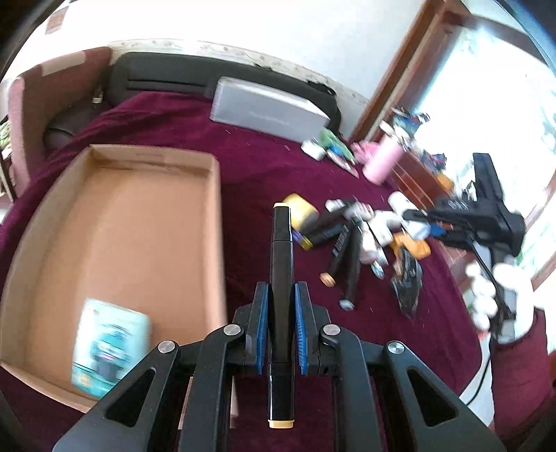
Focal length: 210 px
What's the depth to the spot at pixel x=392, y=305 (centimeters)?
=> 25.8 cm
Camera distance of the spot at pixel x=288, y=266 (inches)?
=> 4.6 in
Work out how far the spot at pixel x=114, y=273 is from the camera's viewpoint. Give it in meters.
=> 0.148 m
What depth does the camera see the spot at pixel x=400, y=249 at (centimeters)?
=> 31.7 cm
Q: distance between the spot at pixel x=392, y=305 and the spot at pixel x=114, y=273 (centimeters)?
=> 33.4 cm
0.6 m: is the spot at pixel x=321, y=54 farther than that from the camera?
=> Yes
